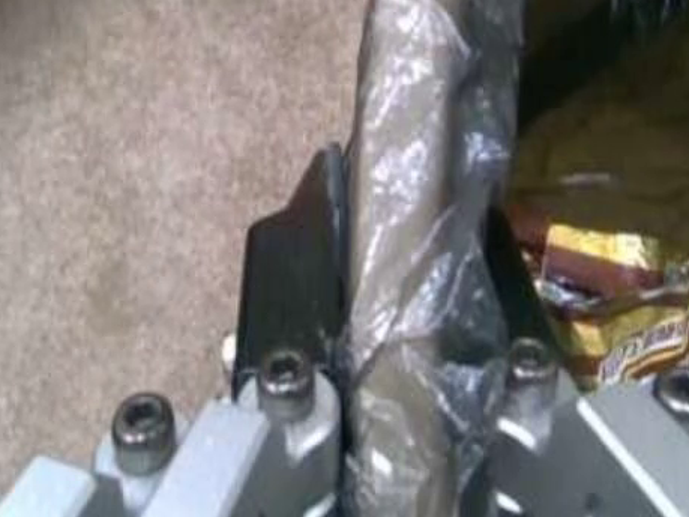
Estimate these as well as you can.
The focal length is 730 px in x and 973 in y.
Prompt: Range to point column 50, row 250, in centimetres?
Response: 48.7 centimetres.

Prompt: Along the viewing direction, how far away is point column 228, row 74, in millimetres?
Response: Its depth is about 584 millimetres.

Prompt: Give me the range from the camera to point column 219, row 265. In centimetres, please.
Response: That's 49.0 centimetres.

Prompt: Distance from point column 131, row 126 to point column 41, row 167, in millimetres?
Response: Estimated: 69 millimetres.

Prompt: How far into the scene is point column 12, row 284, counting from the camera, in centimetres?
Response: Close to 47.1 centimetres.

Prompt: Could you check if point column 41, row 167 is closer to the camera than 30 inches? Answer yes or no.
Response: yes

